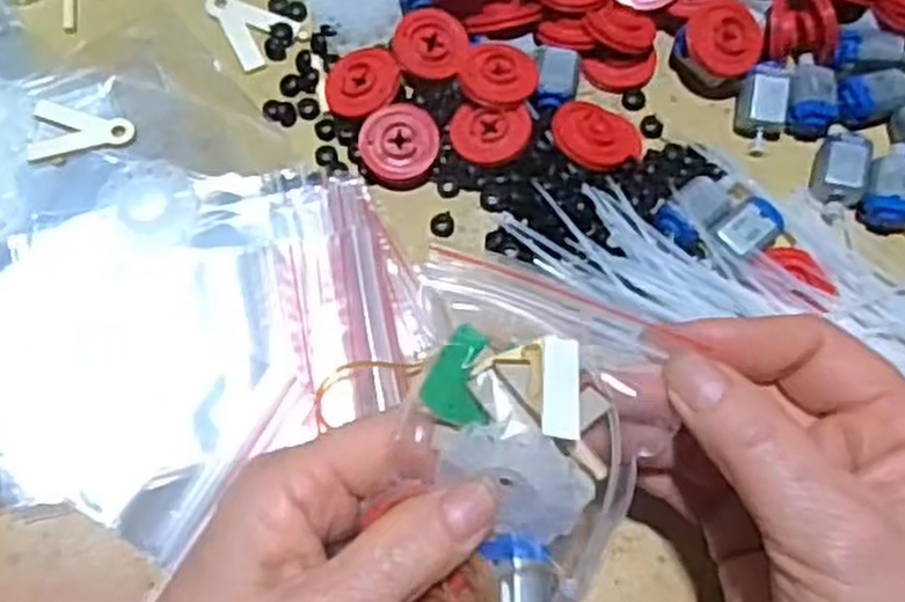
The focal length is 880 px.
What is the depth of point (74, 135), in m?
0.38
